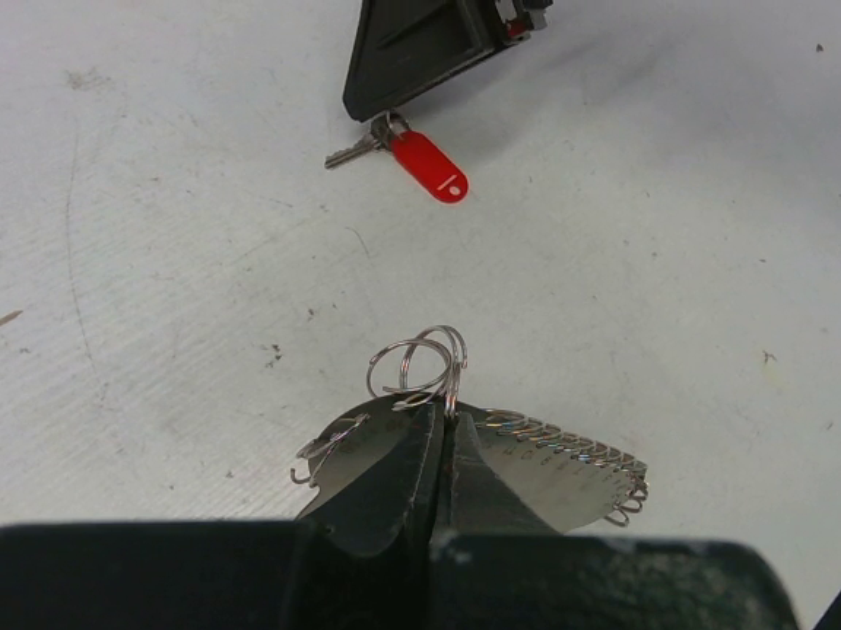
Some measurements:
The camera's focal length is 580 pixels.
How long is the little red key in actual size? Tell me briefly. -> 4.9 centimeters, roughly.
Test: the little red key width greater than 1 centimeter? Reply YES or NO. -> YES
